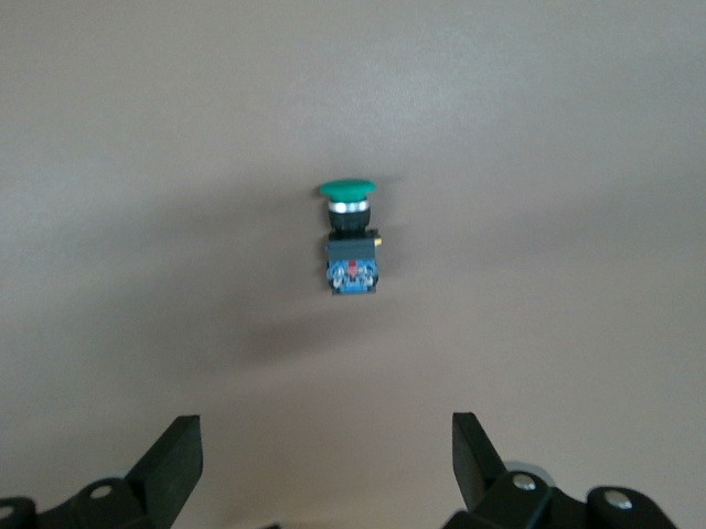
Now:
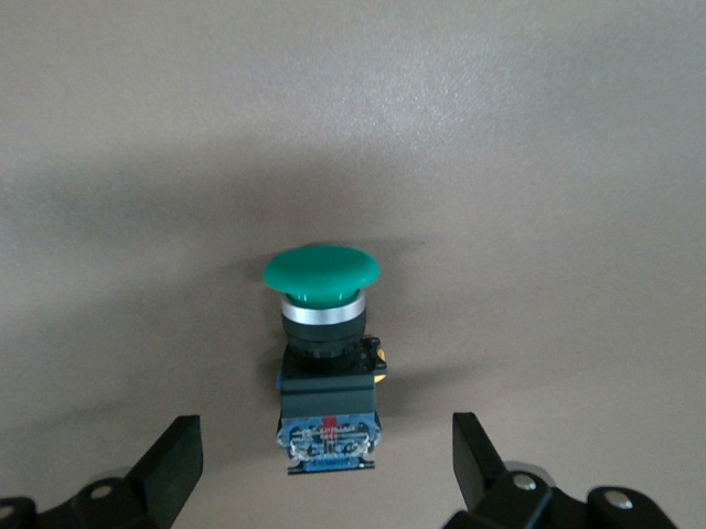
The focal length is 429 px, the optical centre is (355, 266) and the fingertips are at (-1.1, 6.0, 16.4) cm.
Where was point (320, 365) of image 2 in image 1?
[346, 233]
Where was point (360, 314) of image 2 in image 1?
[367, 209]
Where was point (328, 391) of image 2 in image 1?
[351, 247]
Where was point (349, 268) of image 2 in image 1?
[361, 184]
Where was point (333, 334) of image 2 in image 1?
[353, 217]
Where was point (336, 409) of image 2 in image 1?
[355, 257]
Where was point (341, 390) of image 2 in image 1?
[358, 247]
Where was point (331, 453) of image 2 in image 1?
[353, 282]
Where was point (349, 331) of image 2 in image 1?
[361, 216]
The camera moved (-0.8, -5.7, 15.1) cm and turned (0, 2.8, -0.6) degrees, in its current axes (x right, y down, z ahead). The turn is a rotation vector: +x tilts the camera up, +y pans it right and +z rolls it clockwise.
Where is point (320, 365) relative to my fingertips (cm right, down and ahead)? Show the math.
In image 1: (346, 233)
Lens distortion: small
Corrected for the turn = (346, 233) rotated by (0, -2.8, 0.6) degrees = (325, 233)
Disparity in y = 233 - 365 = -132 px
Pixels from centre = 233 - 266 = -33 px
Depth = (focal length × move down - pixels from centre × move ahead) / disparity = (429 × (-5.7) - (-33) × 15.1) / (-132) = (-2445.3 - (-498.3)) / (-132) = -1947 / (-132) = 14.8 cm
Right of the camera = (x - centre x) × depth / focal length = (320 - 355) × 14.8 / 429 = -1.2 cm
Down from the camera = (y - centre y) × depth / focal length = (365 - 266) × 14.8 / 429 = 3.4 cm
Offset = (right, down, depth) - fingertips = (-1.2, 3.4, 14.8) - (-1.1, 6.0, 16.4) = (-0.1, -2.6, -1.6) cm
If I closed now, would that point be between the fingertips? no
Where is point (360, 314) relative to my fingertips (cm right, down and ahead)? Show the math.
In image 1: (367, 209)
Lens distortion: small
Corrected for the turn = (367, 209) rotated by (0, -2.8, 0.6) degrees = (347, 209)
Disparity in y = 209 - 314 = -105 px
Pixels from centre = 209 - 266 = -57 px
Depth = (focal length × move down - pixels from centre × move ahead) / disparity = (429 × (-5.7) - (-57) × 15.1) / (-105) = (-2445.3 - (-860.7)) / (-105) = -1584.6 / (-105) = 15.1 cm
Right of the camera = (x - centre x) × depth / focal length = (360 - 355) × 15.1 / 429 = 0.2 cm
Down from the camera = (y - centre y) × depth / focal length = (314 - 266) × 15.1 / 429 = 1.7 cm
Offset = (right, down, depth) - fingertips = (0.2, 1.7, 15.1) - (-1.1, 6.0, 16.4) = (1.3, -4.3, -1.3) cm
If I closed now, would that point be between the fingertips? no
